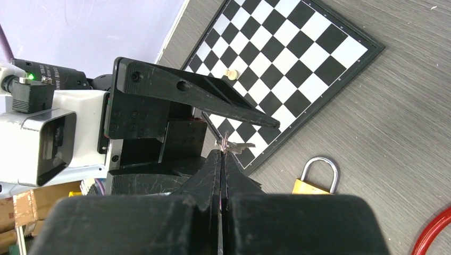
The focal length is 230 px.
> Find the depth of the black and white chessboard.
39.8 centimetres
